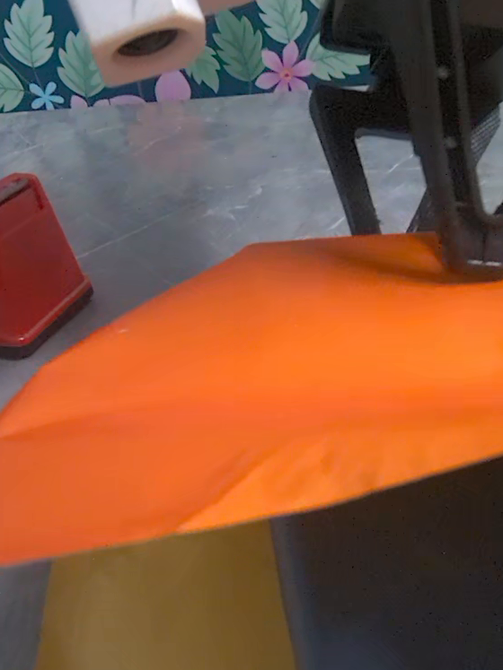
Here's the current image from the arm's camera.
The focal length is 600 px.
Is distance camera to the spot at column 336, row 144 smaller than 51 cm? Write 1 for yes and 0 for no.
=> 1
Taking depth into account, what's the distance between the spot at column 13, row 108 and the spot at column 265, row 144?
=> Around 33.8 cm.
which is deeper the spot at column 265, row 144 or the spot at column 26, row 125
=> The spot at column 26, row 125.
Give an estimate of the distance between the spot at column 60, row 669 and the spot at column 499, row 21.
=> I'd say 19.6 cm.
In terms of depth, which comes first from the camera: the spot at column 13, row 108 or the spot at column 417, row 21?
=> Looks like the spot at column 417, row 21.
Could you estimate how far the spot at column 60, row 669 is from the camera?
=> Looks like 15.8 cm.
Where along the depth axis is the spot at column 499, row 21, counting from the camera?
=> Approximately 14.8 cm.
